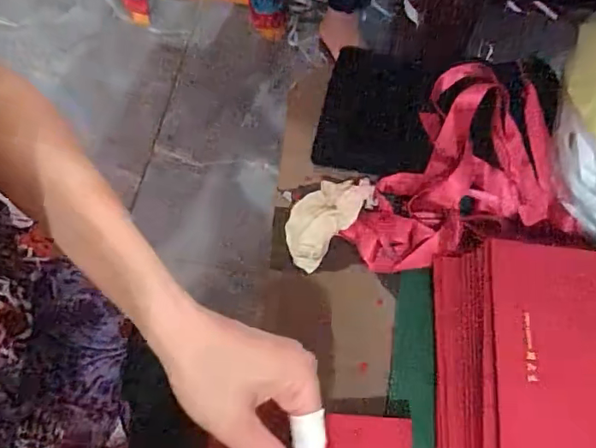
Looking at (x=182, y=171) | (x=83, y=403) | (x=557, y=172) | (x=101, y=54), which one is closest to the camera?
(x=557, y=172)

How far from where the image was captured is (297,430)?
295mm

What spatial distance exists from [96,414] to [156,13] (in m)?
0.889

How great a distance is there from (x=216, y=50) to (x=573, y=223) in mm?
909

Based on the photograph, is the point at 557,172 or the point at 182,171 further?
the point at 182,171

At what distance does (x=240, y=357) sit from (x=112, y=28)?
3.570 feet

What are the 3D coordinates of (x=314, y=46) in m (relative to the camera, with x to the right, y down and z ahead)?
(0.036, -0.383, 1.097)

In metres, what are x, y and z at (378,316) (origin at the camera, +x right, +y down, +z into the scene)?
(0.063, 0.073, 0.398)

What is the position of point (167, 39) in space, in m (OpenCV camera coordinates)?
(-0.282, -0.399, 1.121)

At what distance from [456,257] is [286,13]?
84.4cm

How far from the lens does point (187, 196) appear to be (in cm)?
101.5

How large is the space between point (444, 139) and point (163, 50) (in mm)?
901

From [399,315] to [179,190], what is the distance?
708 millimetres

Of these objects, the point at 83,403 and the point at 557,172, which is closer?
the point at 557,172

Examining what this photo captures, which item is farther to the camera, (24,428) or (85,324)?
(85,324)

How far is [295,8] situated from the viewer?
1119mm

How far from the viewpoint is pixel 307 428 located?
293 mm

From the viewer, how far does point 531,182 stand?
384 mm

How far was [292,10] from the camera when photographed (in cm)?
112.2

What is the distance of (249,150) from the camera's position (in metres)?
1.023

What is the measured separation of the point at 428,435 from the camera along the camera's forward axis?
1.158 ft

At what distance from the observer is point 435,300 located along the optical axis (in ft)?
1.252

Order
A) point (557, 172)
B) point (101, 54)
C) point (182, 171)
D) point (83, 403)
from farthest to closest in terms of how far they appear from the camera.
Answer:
1. point (101, 54)
2. point (182, 171)
3. point (83, 403)
4. point (557, 172)
